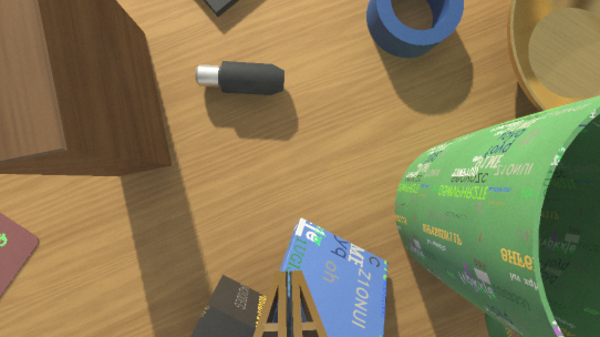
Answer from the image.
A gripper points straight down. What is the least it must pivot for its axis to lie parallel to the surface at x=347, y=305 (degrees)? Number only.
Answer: 42
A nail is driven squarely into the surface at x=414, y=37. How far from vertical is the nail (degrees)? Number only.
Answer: 0
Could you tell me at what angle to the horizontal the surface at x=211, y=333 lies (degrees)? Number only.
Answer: 0
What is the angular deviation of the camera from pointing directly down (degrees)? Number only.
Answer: 5
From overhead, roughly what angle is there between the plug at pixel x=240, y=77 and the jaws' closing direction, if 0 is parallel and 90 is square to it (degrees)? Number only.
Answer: 4
